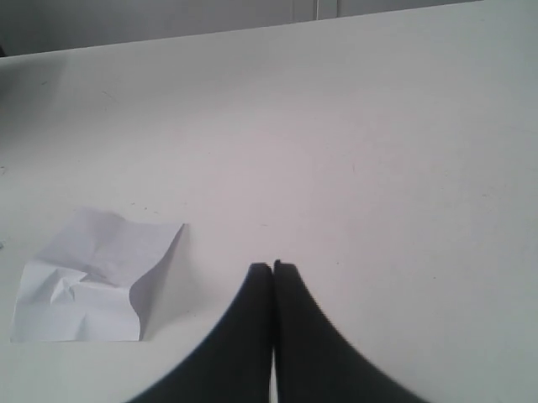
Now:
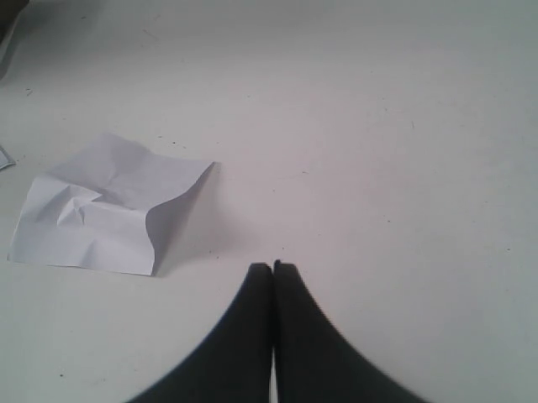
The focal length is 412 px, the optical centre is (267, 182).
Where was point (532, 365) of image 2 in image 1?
[451, 378]
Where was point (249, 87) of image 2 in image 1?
[207, 144]
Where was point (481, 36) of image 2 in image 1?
[407, 72]
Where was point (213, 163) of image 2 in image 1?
[183, 225]
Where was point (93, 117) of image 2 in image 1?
[68, 190]
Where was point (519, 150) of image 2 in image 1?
[440, 184]
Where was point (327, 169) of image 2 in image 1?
[281, 219]
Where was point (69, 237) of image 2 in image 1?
[62, 314]
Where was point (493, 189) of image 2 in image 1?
[418, 223]
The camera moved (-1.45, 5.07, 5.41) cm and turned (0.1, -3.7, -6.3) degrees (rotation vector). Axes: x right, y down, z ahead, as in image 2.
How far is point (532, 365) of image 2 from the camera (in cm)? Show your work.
Match in image 1: (451, 378)
Lens distortion: small
Corrected for the turn = (451, 378) rotated by (-0.1, 3.7, 6.3) degrees = (460, 406)
Parallax in x = 460 − 532 = -72 px
Pixels from centre = 460 − 267 = 193 px
Depth = (focal length × move right − pixels from centre × move ahead) / parallax = (412 × (-1.45) − 193 × 5.41) / (-72) = (-597.4 − 1044.13) / (-72) = -1641.53 / (-72) = 22.8 cm
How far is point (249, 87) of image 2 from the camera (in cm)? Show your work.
Match in image 1: (207, 144)
Lens distortion: small
Corrected for the turn = (207, 144) rotated by (-0.1, 3.7, 6.3) degrees = (238, 140)
Parallax in y = 140 − 87 = 53 px
Pixels from centre = 140 − 182 = -42 px
Depth = (focal length × move down − pixels from centre × move ahead) / parallax = (412 × 5.07 − (-42) × 5.41) / 53 = (2088.84 − (-227.22)) / 53 = 2316.06 / 53 = 43.7 cm
